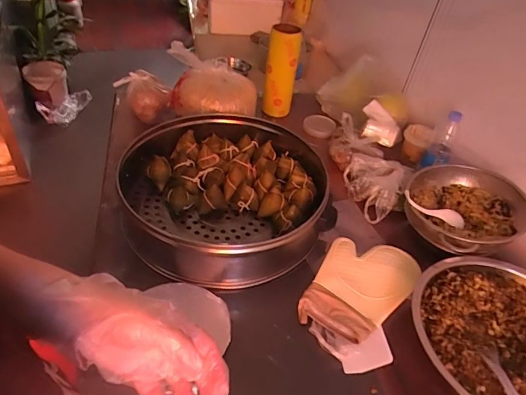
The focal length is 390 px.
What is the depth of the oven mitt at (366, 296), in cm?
80.3
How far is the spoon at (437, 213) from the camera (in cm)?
87.7
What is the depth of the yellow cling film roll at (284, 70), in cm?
124.7
